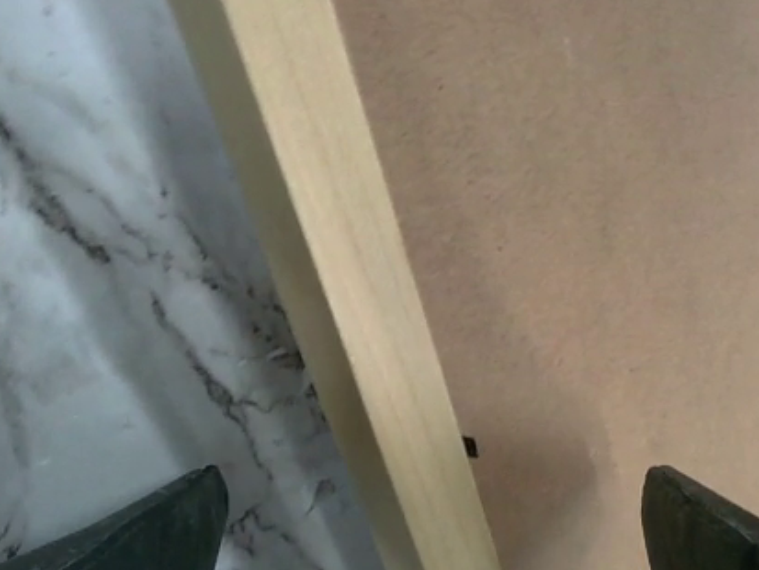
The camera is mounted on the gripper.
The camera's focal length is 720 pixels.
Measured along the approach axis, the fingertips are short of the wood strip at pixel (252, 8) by 12mm.
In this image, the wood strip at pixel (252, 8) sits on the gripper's left.
